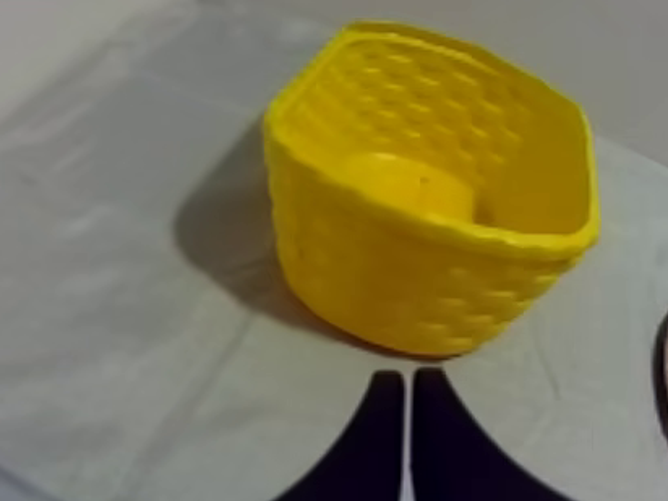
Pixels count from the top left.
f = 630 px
Operator: Let me know the depth of the surface at (x=626, y=33). Measure in inches. A rough figure will do.
Robot: The surface at (x=626, y=33) sits 23 inches from the camera.
Operator: What's the depth of the surface at (x=164, y=44) in this frame, in inches? A rough figure will do.
Robot: The range from the camera to the surface at (x=164, y=44) is 24 inches.
Operator: is the surface at (x=597, y=47) further away than 34 inches from cam
Return a boolean.
Robot: false
Operator: Give me the depth of the surface at (x=354, y=205). Measure in inches. A rough figure will do.
Robot: The camera is separated from the surface at (x=354, y=205) by 11 inches.
Operator: What's the range from the camera to the surface at (x=435, y=60), in inches? A rough figure will do.
Robot: The range from the camera to the surface at (x=435, y=60) is 18 inches.
Operator: Tell me the distance from the viewpoint to the surface at (x=615, y=265). Measure in inches. A rough figure will do.
Robot: Relative to the camera, the surface at (x=615, y=265) sits at a depth of 19 inches.
